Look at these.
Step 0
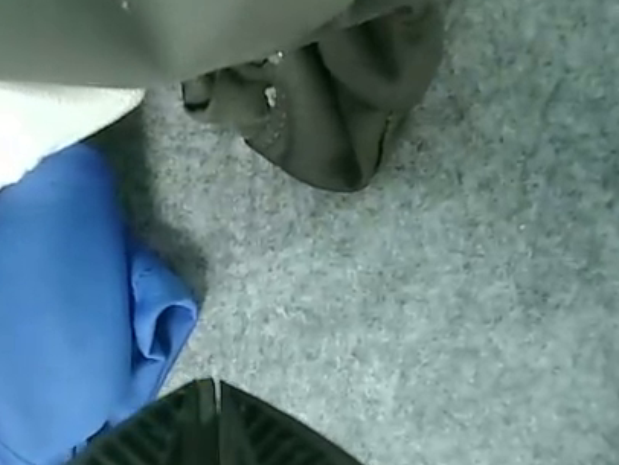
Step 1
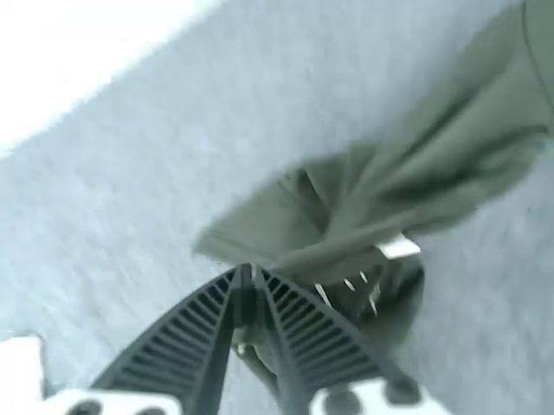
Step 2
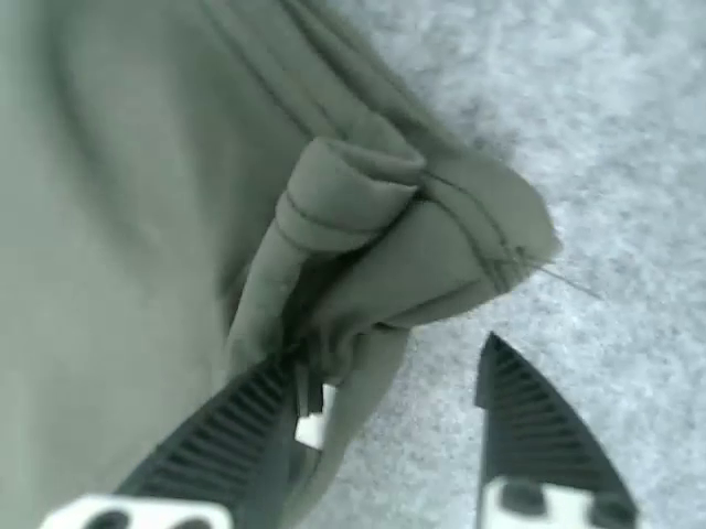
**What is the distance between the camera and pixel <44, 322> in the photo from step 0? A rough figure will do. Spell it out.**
one hundred fifty-four millimetres

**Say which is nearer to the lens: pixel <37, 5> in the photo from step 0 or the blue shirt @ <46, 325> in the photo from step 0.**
pixel <37, 5> in the photo from step 0

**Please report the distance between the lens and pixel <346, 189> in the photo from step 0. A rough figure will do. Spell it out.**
one hundred seventy-seven millimetres

